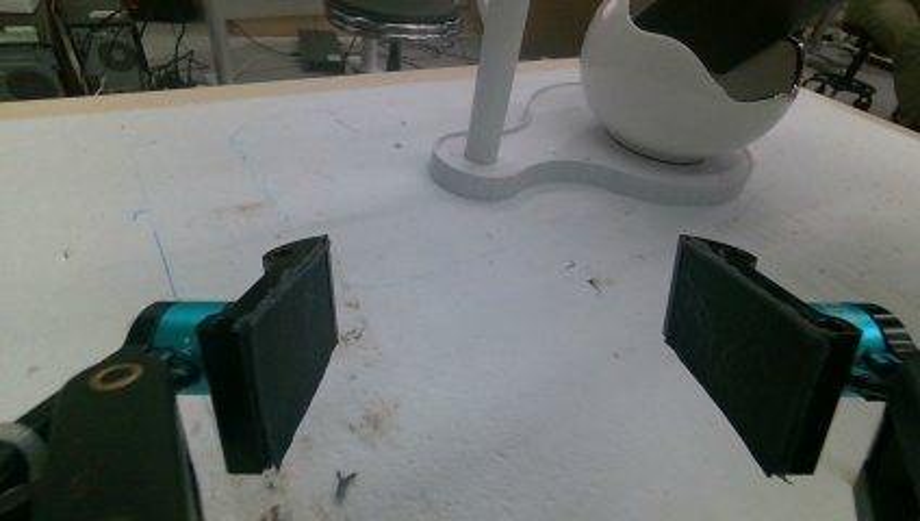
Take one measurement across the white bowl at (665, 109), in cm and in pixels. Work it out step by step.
Physical size ≈ 12.2 cm
Edges: (583, 64), (782, 115)
Size in the image = sqrt((782 - 583)^2 + (115 - 64)^2) = 205 px
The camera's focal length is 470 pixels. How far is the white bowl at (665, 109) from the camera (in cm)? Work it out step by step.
Depth = focal length * physical size / size in the image = 470 * 12.2 / 205 = 28.0 cm
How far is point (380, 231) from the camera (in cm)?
23.9
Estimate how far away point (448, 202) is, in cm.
26.6
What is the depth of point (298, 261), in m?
0.09
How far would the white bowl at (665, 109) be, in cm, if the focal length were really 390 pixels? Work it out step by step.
Depth = focal length * physical size / size in the image = 390 * 12.2 / 205 = 23.2 cm
